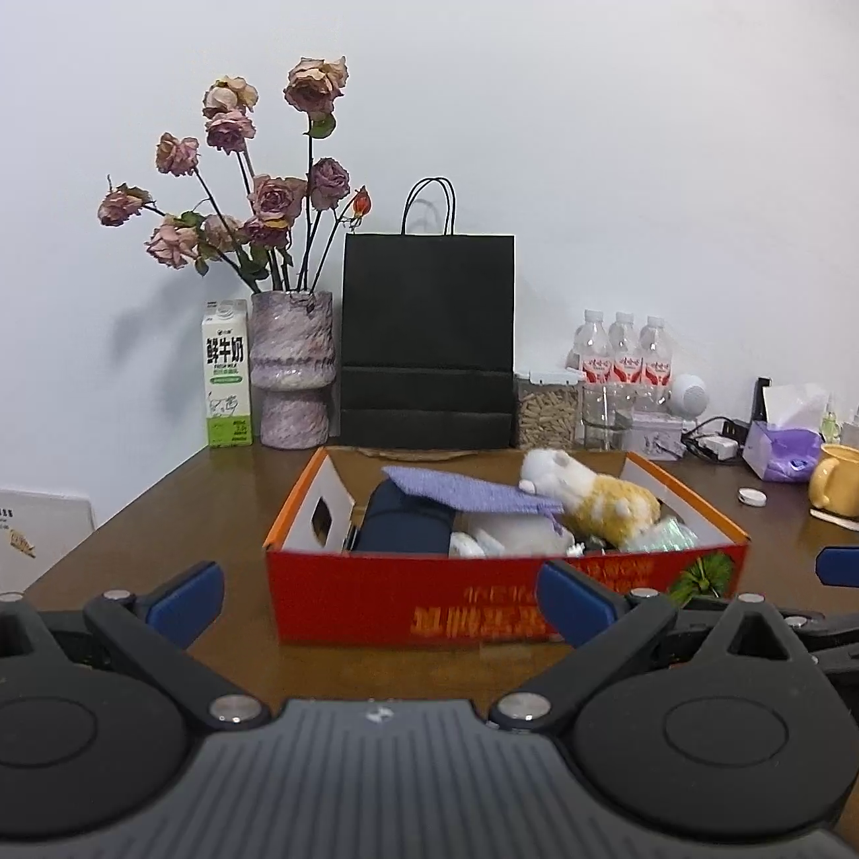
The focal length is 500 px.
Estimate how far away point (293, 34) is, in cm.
67.1
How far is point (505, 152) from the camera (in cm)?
71.6
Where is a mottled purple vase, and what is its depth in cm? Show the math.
Position in the image: (291, 326)
Edge pixels: (250, 370), (336, 370)
Span in pixels = 336 - 250 = 86 px
Real span ≈ 13.1 cm
Distance from the camera = focal length · real span / span in pixels = 500 · 13.1 / 86 = 76.2 cm
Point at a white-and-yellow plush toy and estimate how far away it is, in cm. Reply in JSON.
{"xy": [610, 508], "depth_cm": 36.2}
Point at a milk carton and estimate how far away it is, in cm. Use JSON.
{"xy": [225, 341], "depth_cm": 73.4}
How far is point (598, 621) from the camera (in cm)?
10.1
